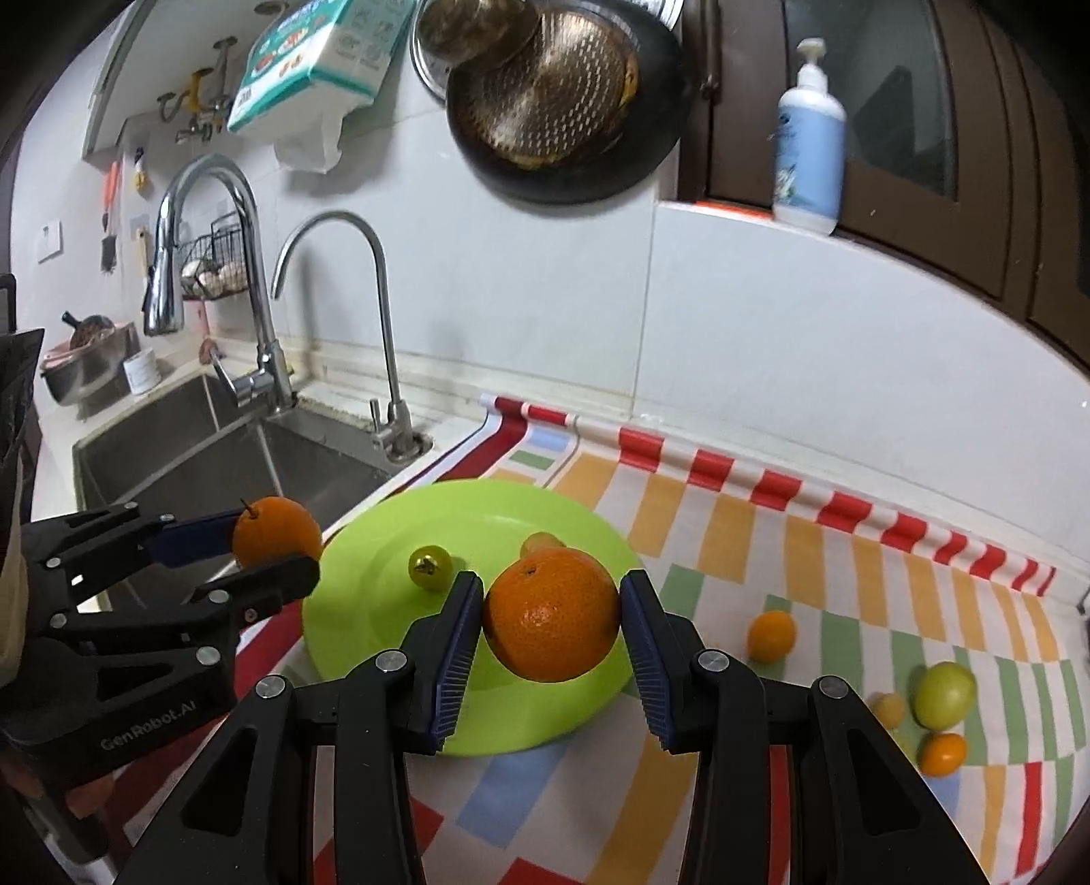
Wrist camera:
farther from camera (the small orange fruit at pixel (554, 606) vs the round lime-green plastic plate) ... The round lime-green plastic plate.
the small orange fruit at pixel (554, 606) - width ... 39mm.
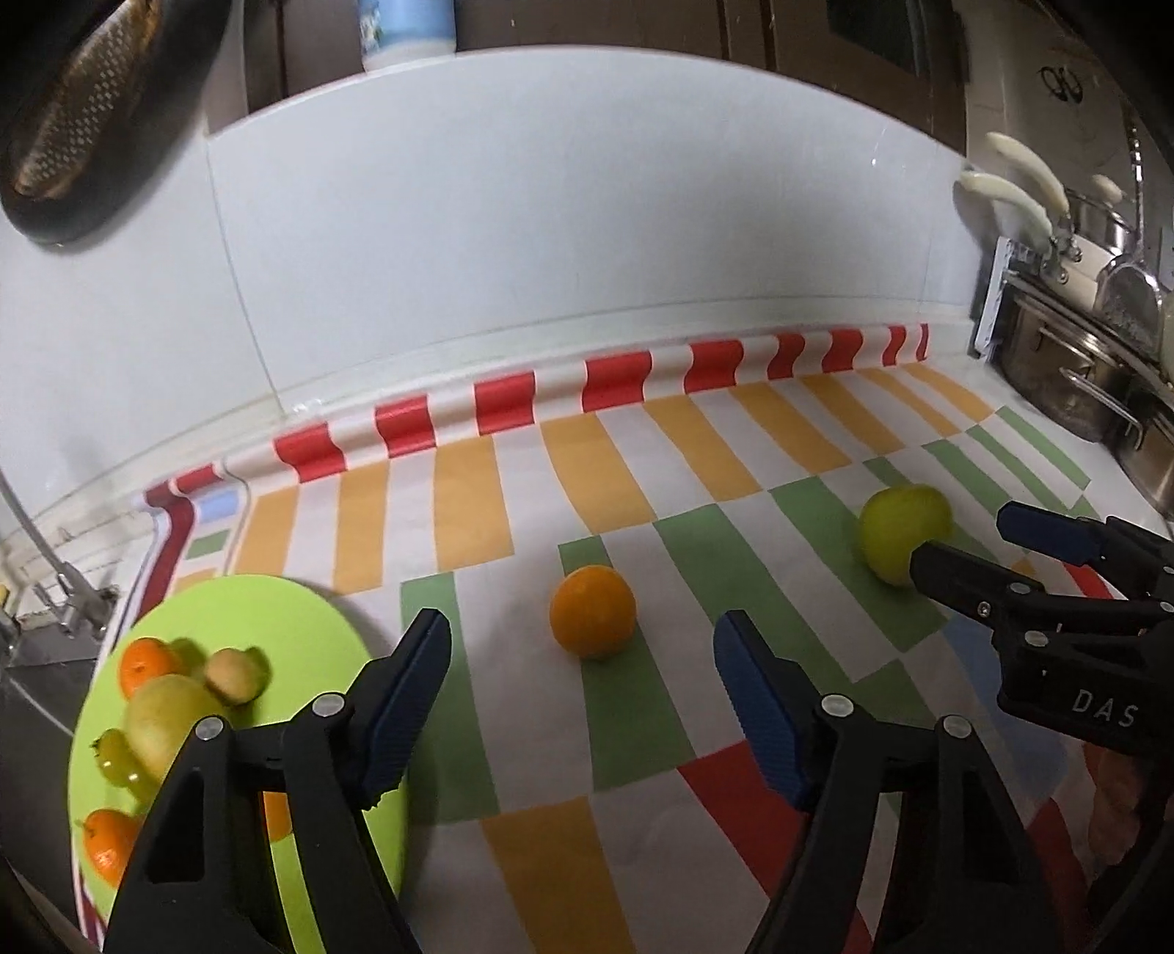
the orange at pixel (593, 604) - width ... 32mm.
